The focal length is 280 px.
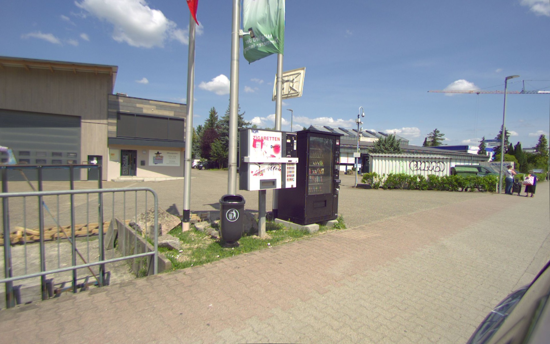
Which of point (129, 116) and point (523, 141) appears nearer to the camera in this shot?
point (129, 116)

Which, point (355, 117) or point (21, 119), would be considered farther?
point (21, 119)

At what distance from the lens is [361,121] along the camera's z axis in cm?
1983

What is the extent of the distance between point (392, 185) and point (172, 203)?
13165 mm

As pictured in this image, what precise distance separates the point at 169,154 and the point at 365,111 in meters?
19.3

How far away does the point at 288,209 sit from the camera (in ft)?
20.6

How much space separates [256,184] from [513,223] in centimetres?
699

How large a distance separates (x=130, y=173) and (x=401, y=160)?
23704mm

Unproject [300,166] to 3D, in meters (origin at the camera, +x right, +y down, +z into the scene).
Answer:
(0.61, -0.05, 5.86)

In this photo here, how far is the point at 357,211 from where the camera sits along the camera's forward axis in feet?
25.9

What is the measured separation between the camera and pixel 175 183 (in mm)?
21332

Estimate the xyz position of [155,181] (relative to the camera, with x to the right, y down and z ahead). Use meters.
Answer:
(-9.93, 1.03, 24.37)

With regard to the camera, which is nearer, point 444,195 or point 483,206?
point 483,206

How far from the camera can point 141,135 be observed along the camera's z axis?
27.4 metres

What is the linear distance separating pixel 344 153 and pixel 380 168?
1533cm

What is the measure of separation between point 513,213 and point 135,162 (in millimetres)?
27930

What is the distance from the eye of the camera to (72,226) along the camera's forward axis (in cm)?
739

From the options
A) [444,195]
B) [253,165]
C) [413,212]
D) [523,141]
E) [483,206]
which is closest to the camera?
[253,165]

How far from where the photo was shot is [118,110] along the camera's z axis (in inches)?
1032

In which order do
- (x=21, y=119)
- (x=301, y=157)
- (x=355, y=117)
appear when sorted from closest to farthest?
(x=301, y=157) → (x=355, y=117) → (x=21, y=119)

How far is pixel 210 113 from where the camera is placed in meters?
57.6

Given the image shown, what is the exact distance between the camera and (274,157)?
16.8ft

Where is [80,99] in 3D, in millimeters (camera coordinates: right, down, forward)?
(-16618, -5794, 24759)
